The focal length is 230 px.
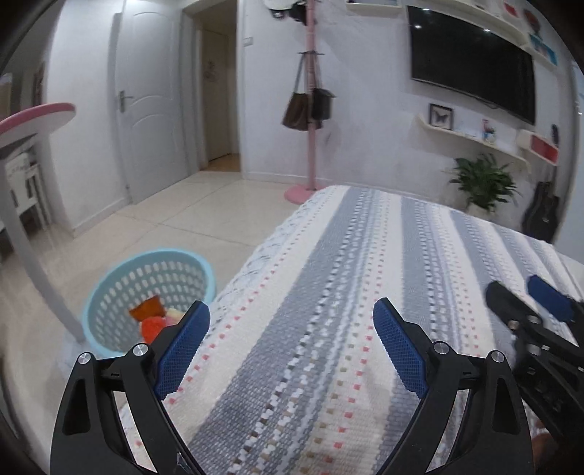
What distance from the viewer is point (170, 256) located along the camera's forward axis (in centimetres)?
41.9

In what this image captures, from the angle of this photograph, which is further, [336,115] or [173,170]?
[173,170]

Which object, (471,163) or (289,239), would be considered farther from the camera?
(471,163)

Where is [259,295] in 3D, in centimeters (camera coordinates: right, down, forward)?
(-3.5, 5.5, 23.0)

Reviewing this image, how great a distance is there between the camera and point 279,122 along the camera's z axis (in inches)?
61.65

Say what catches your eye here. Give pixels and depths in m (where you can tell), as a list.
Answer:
- striped bedspread [347,292]: 0.236 m
- pink-edged table [32,116]
- light blue perforated basket [120,288]: 0.363 m

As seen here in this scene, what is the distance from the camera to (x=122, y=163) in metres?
1.415

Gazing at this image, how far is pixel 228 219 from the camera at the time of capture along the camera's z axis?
1266 mm

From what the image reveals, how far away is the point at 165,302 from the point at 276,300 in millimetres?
379

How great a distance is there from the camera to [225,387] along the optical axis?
0.142 m

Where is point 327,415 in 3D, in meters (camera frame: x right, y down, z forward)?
(0.026, 0.124, 0.125)

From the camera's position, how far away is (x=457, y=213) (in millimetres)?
406

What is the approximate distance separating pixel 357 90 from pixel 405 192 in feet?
2.676

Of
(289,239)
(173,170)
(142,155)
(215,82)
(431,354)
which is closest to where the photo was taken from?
(431,354)

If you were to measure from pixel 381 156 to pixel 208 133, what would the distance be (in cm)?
222.1

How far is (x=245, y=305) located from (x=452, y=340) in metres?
0.216

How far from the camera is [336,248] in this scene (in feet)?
0.993

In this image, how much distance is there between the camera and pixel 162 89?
1.477 meters
